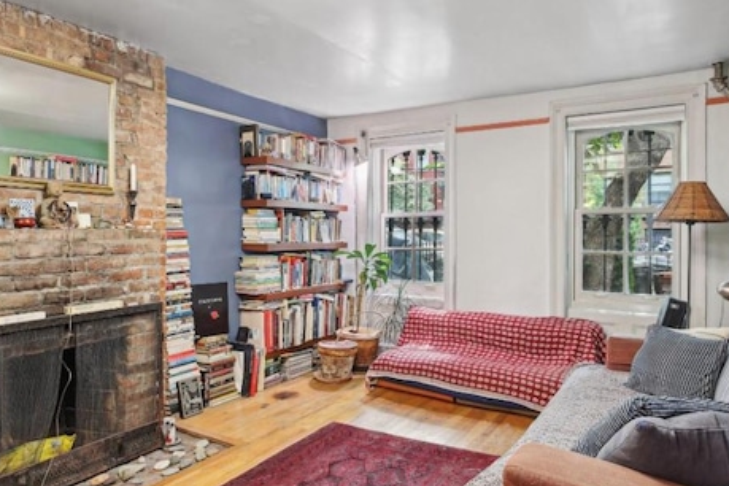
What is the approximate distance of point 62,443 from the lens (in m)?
2.63

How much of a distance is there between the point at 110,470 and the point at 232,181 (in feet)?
7.55

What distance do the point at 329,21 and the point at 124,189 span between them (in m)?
1.60

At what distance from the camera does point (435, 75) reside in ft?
12.8

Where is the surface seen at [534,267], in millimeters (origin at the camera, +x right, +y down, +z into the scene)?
(1399, 205, 4370)

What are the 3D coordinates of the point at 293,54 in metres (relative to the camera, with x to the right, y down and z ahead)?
(-0.47, -1.22, 3.41)

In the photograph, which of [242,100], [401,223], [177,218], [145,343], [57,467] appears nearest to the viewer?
[57,467]

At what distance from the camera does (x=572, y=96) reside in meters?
4.21

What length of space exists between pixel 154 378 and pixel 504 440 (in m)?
2.12

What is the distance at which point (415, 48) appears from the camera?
3306mm

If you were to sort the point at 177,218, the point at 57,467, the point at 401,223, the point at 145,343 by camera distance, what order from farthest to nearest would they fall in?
the point at 401,223 → the point at 177,218 → the point at 145,343 → the point at 57,467

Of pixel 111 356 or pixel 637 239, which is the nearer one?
pixel 111 356

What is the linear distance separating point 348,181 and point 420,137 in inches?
33.4

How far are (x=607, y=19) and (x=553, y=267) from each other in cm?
199

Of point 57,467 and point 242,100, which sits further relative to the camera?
point 242,100

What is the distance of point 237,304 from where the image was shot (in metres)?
4.26

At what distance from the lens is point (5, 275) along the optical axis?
240 cm

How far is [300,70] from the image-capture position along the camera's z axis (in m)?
3.75

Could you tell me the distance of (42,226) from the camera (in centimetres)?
264

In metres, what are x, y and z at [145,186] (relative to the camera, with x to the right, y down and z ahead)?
(-1.41, -0.36, 3.32)

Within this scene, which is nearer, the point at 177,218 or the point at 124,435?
the point at 124,435

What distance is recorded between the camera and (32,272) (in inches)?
99.1

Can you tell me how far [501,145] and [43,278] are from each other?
11.6ft
